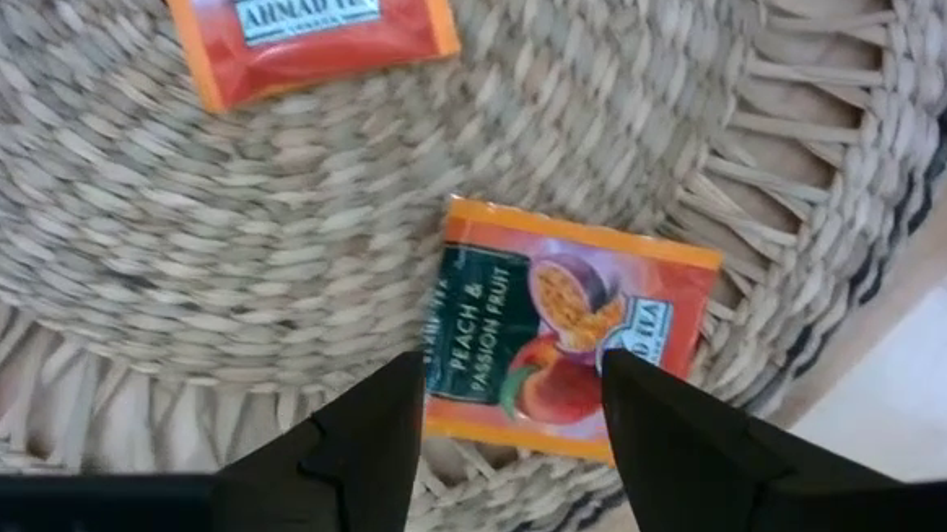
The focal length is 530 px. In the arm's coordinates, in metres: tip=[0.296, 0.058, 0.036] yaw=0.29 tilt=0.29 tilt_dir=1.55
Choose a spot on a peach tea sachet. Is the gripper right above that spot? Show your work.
Peach tea sachet: at (571, 340)
Going straight down, the gripper lands at: (495, 347)
Offset right in the picture ≈ 0.020 m
Offset up in the picture ≈ 0.001 m
Picture right, in the arm's axes = (cos(yaw), sin(yaw)) = (cos(0.29), sin(0.29)) = (0.958, 0.286)
Picture up, in the arm's axes = (-sin(yaw), cos(yaw)) = (-0.286, 0.958)
Move = offset right · picture right + offset up · picture up = 0.020 · (0.958, 0.286) + 0.001 · (-0.286, 0.958) = (0.019, 0.007) m
Goal = tip + move = (0.296, 0.058) + (0.019, 0.007) = (0.315, 0.065) m
Distance to move = √(0.019² + 0.007²) = 0.02025 m
Lined up (within 0.02 m)? 0.02025 ≥ 0.02, so no
